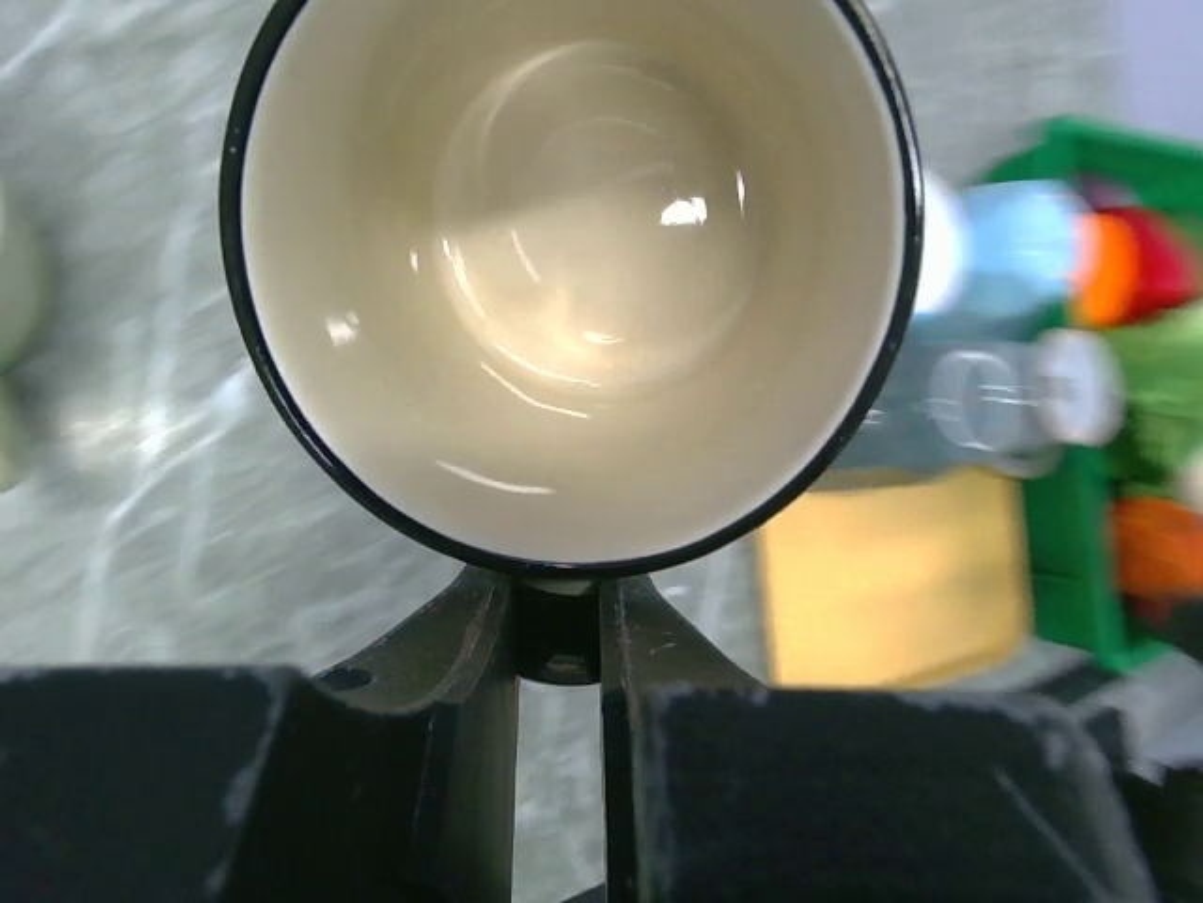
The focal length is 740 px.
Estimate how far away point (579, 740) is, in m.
0.365
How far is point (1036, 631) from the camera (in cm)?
52.6
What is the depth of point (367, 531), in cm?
32.5
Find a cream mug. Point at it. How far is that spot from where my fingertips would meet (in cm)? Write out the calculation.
Where the fingertips would meet: at (569, 544), depth: about 14.9 cm
Cream mug: at (574, 258), depth: about 13.4 cm
Forward = object depth - fingertip depth = 13.4 - 14.9 = -1.5 cm
Right of the fingertips: about 0.1 cm
Down from the fingertips: about -5.4 cm
Distance = sqrt(forward^2 + right^2 + down^2) = sqrt((-1.5)^2 + 0.1^2 + (-5.4)^2) = 5.6 cm
